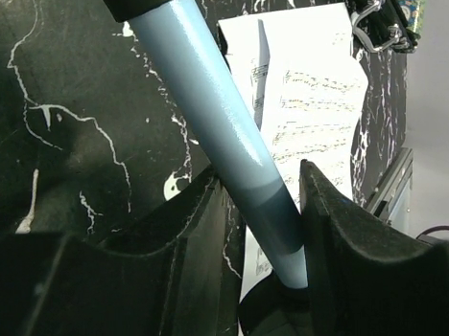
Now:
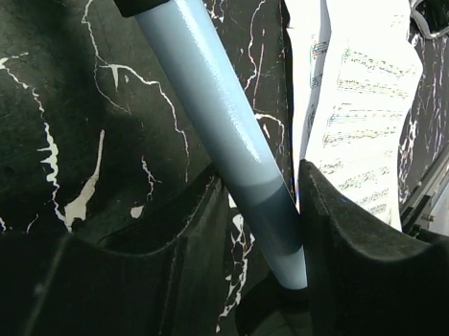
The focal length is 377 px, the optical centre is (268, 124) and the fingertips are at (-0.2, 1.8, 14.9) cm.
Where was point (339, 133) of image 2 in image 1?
[286, 150]
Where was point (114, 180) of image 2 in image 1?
[51, 218]
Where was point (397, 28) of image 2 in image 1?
[340, 45]
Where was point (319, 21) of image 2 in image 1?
[258, 46]
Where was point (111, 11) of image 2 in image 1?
[40, 53]
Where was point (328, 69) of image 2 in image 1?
[270, 90]
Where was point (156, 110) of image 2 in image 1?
[93, 145]
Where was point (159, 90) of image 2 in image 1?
[95, 125]
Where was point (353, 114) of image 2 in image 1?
[299, 131]
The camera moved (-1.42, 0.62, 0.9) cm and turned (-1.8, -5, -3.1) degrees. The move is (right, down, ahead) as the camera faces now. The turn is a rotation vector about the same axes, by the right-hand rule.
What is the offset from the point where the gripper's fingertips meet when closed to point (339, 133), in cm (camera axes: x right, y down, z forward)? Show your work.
In image 1: (286, 150)
Lens distortion: small
With the camera's turn undone = (286, 150) rotated by (1.8, 5, 3.1) degrees = (318, 140)
Disparity in x = 318 − 339 = -21 px
Pixels from centre = 318 − 268 = 50 px
Depth = (focal length × move right − pixels from centre × move ahead) ÷ disparity = (377 × (-1.42) − 50 × 0.9) ÷ (-21) = (-535.34 − 45) ÷ (-21) = -580.34 ÷ (-21) = 27.6 cm
Right of the camera = (x − centre x) × depth ÷ focal length = (339 − 268) × 27.6 ÷ 377 = 5.2 cm
Down from the camera = (y − centre y) × depth ÷ focal length = (133 − 124) × 27.6 ÷ 377 = 0.7 cm
From the fingertips = (right, down, depth) − fingertips = (5.2, 0.7, 27.6) − (-0.2, 1.8, 14.9) = (5.4, -1.1, 12.7) cm
Between the fingers? no
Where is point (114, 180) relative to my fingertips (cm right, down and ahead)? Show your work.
In image 1: (51, 218)
Lens distortion: small
With the camera's turn undone = (51, 218) rotated by (1.8, 5, 3.1) degrees = (90, 191)
Disparity in x = 90 − 114 = -24 px
Pixels from centre = 90 − 268 = -178 px
Depth = (focal length × move right − pixels from centre × move ahead) ÷ disparity = (377 × (-1.42) − (-178) × 0.9) ÷ (-24) = (-535.34 − (-160.2)) ÷ (-24) = -375.14 ÷ (-24) = 15.6 cm
Right of the camera = (x − centre x) × depth ÷ focal length = (114 − 268) × 15.6 ÷ 377 = -6.4 cm
Down from the camera = (y − centre y) × depth ÷ focal length = (180 − 124) × 15.6 ÷ 377 = 2.3 cm
From the fingertips = (right, down, depth) − fingertips = (-6.4, 2.3, 15.6) − (-0.2, 1.8, 14.9) = (-6.2, 0.5, 0.7) cm
Between the fingers? no
